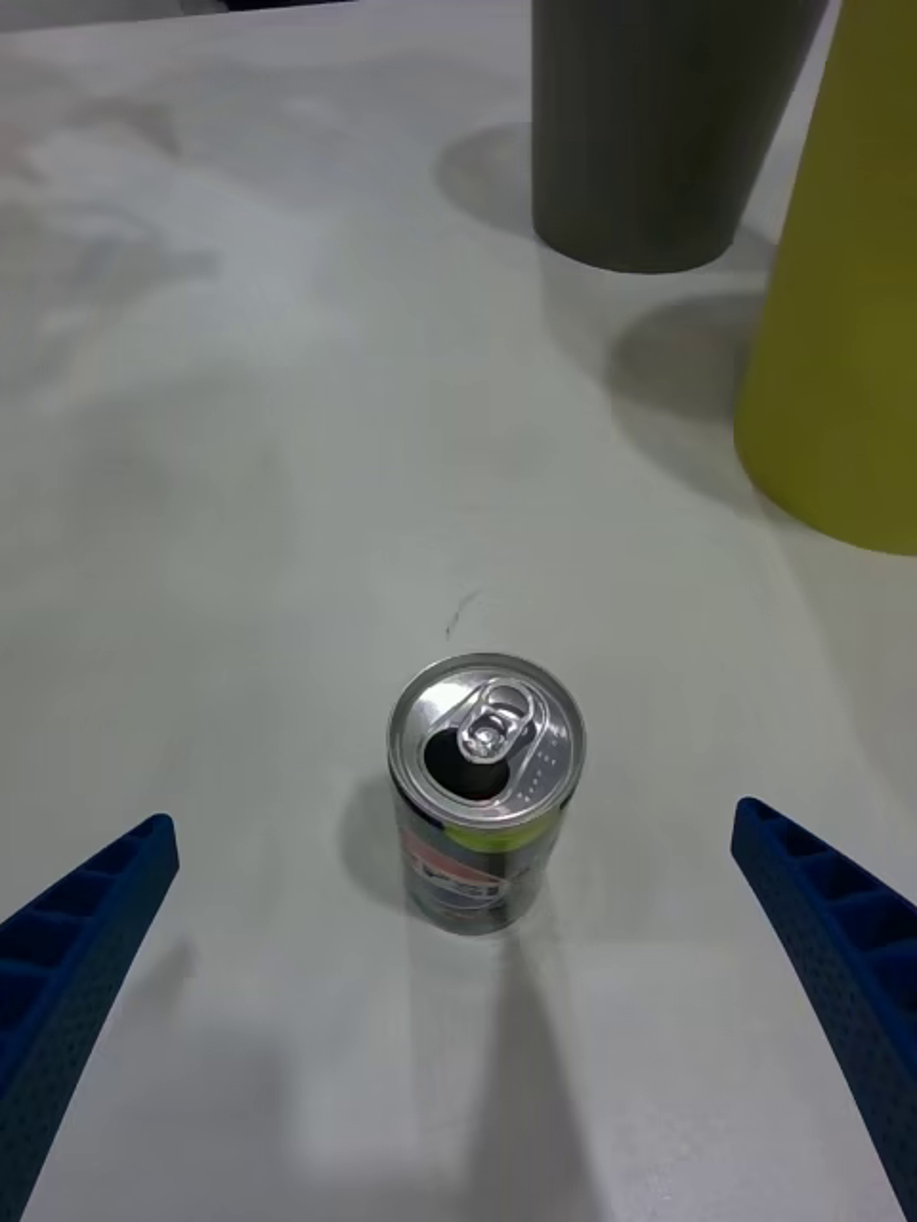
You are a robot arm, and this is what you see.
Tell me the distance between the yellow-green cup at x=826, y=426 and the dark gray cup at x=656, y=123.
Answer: 0.241 meters
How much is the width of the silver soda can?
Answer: 0.044 meters
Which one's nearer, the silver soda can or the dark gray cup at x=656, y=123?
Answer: The silver soda can
